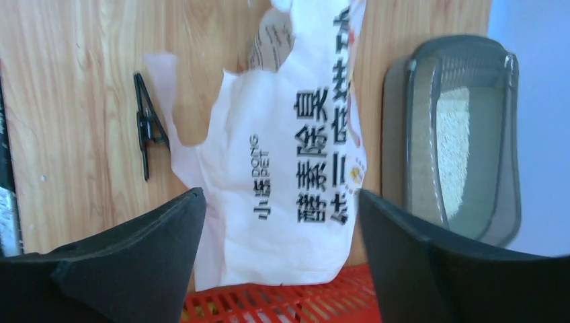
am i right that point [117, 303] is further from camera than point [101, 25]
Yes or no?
no
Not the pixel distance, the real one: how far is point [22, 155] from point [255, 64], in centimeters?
22.0 centimeters
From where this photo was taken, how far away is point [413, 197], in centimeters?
40.0 centimeters
